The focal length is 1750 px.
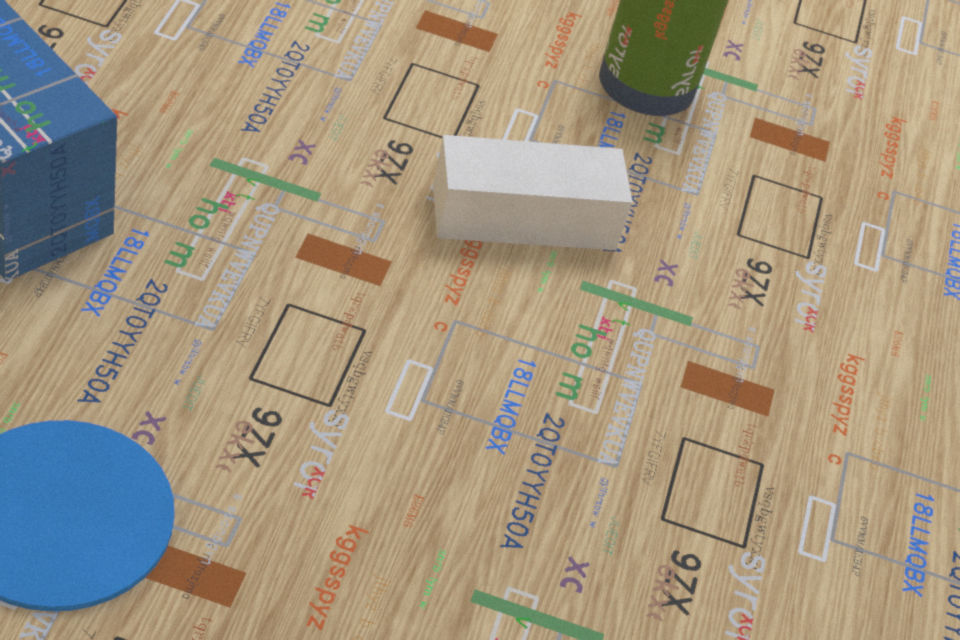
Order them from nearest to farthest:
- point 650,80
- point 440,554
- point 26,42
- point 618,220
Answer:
point 440,554
point 26,42
point 618,220
point 650,80

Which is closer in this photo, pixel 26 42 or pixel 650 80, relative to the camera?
pixel 26 42

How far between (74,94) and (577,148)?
262 millimetres

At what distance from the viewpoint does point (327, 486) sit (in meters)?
0.79

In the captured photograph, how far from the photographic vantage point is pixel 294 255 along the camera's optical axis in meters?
0.88

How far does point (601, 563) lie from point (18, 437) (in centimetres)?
26.5

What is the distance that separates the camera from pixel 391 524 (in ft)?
2.56

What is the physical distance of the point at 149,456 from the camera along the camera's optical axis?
30.64 inches

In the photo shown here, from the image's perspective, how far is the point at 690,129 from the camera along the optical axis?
1001mm

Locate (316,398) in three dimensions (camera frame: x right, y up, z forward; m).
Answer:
(-0.077, -0.037, 0.822)

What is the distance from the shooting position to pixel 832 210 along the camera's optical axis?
97.6 cm

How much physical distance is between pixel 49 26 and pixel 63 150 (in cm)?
18.9

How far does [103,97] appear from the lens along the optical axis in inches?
36.73

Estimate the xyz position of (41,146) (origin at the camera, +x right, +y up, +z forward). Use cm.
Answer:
(-19.7, 7.8, 78.9)

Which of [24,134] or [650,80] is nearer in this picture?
[24,134]

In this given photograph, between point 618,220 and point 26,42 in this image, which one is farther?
point 618,220

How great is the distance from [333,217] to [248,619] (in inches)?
9.67

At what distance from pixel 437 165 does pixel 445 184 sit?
33 millimetres

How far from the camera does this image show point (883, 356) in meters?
0.91

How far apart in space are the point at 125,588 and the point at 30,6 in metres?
0.39

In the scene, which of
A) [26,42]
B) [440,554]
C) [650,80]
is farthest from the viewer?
[650,80]

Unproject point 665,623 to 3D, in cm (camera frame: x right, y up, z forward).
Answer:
(8.2, -13.4, 77.2)

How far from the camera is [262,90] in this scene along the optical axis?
95.9cm
